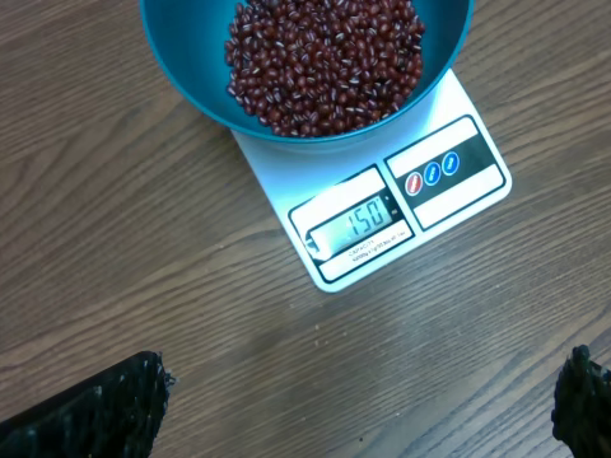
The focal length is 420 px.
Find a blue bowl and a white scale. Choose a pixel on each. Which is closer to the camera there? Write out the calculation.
Blue bowl: pixel (183, 23), depth ≈ 22.9 cm
White scale: pixel (368, 199), depth ≈ 27.7 cm
Comparison: 22.9 < 27.7
Answer: blue bowl
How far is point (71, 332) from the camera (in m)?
0.284
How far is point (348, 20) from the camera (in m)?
0.252
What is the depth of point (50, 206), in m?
0.294
